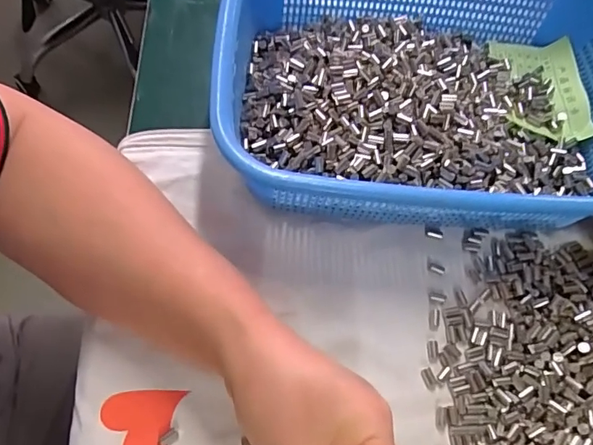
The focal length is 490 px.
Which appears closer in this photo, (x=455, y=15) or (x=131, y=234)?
(x=131, y=234)

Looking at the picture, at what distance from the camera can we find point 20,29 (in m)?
1.118

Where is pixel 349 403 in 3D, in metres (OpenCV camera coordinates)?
(0.024, 0.084, 0.221)

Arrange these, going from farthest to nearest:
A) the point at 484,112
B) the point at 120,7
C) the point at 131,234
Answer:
the point at 120,7, the point at 484,112, the point at 131,234

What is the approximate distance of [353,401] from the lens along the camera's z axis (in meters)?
0.221

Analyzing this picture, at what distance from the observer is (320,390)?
0.221m

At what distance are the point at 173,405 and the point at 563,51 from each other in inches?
15.38

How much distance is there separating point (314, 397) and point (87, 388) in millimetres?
145

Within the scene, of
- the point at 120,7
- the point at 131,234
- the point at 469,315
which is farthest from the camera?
the point at 120,7

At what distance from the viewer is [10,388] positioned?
1.324 ft

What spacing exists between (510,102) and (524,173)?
0.221 feet

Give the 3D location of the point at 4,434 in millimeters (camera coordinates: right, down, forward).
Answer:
(-241, 176, 389)

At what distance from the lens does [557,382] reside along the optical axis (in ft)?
0.968

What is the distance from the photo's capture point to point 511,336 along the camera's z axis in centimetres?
31.4

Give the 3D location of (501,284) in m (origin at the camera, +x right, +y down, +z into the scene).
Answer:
(0.139, 0.043, 0.332)

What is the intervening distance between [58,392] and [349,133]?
327 millimetres

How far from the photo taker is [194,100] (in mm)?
381

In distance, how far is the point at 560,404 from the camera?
0.948ft

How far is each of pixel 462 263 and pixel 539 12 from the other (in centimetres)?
21.2

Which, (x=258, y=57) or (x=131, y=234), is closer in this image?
(x=131, y=234)

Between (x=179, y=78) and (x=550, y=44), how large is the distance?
0.299 meters

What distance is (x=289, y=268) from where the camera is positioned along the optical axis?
1.051 ft

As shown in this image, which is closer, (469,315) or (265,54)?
(469,315)
